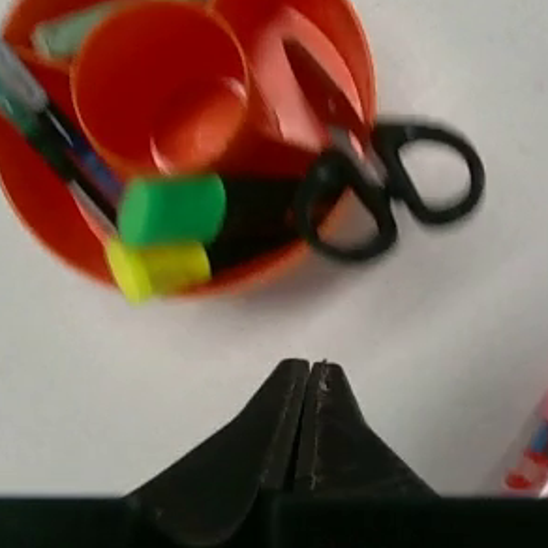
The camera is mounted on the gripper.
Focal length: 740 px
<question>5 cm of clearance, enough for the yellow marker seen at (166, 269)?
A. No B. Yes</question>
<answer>B</answer>
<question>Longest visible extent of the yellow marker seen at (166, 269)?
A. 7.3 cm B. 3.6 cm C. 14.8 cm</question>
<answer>B</answer>
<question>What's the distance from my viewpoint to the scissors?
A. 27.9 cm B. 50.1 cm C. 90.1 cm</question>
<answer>A</answer>
